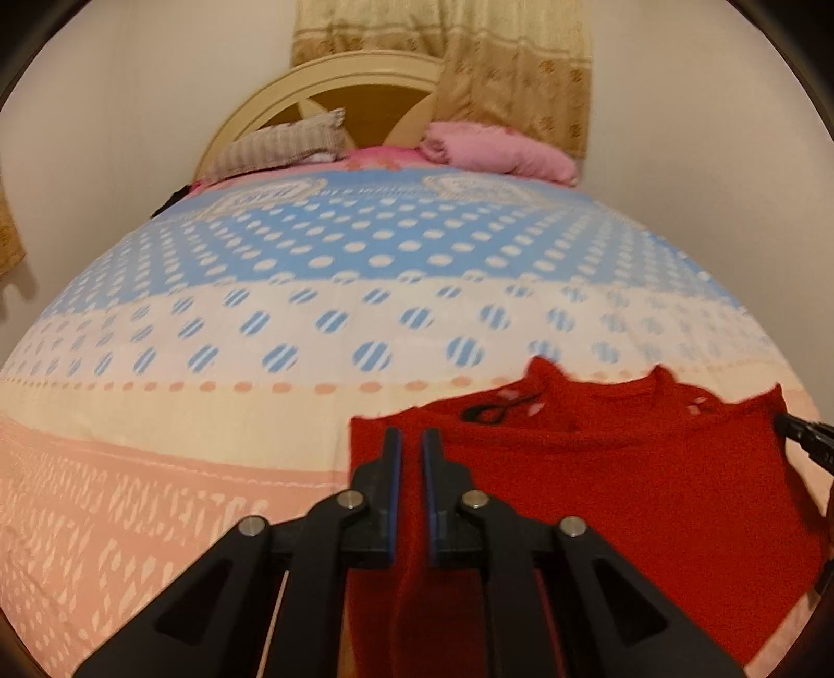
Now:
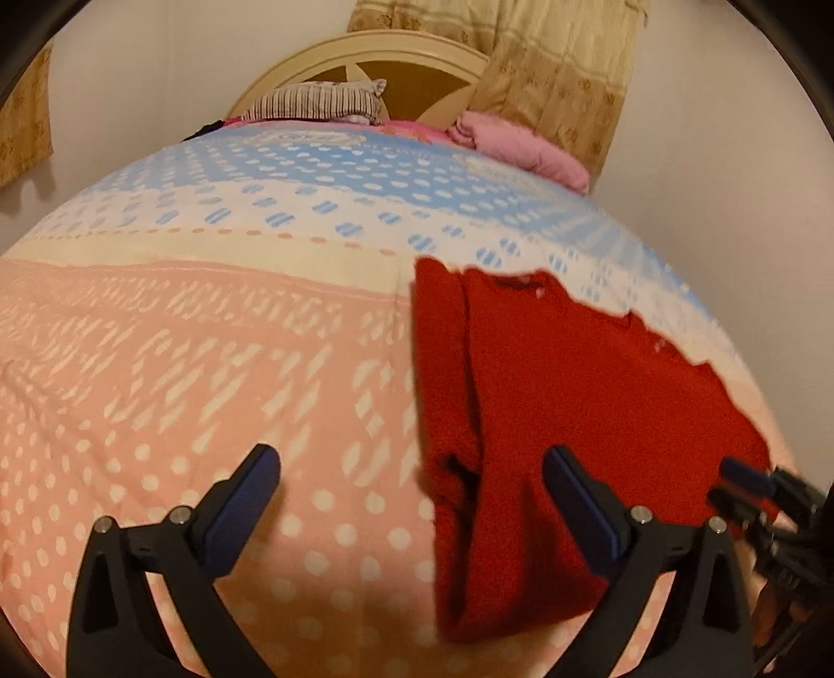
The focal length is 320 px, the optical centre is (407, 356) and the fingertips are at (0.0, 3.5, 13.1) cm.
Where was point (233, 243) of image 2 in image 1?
[157, 407]
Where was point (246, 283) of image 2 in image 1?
[169, 481]
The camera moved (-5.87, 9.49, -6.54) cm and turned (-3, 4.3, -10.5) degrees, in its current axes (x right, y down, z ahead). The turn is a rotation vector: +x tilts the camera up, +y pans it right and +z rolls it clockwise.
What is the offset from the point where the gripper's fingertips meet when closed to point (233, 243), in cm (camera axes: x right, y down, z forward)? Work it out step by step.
In image 1: (157, 407)
Lens distortion: too large to triangulate
Depth ~ 24.4 cm
Right of the camera ~ -15.6 cm
Down from the camera ~ -10.2 cm
From the fingertips = (right, down, depth) - fingertips = (-15.6, -10.2, 24.4) - (0.0, 3.5, 13.1) = (-15.6, -13.7, 11.3) cm
Is that point where the fingertips would close? no
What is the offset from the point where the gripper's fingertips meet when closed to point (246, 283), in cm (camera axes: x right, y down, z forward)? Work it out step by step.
In image 1: (169, 481)
Lens distortion: too large to triangulate
Depth ~ 21.1 cm
Right of the camera ~ -11.9 cm
Down from the camera ~ -5.4 cm
From the fingertips = (right, down, depth) - fingertips = (-11.9, -5.4, 21.1) - (0.0, 3.5, 13.1) = (-11.9, -8.9, 8.0) cm
Is that point where the fingertips would close? no
